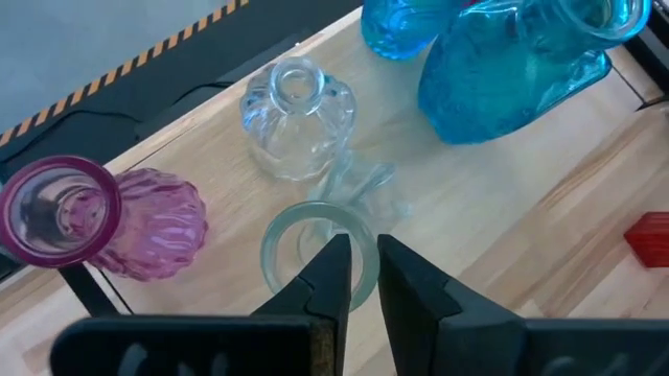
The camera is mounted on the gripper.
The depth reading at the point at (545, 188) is 25.7 centimeters.
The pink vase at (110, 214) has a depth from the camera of 11.2 centimeters.
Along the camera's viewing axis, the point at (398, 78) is 25.5 centimeters out.
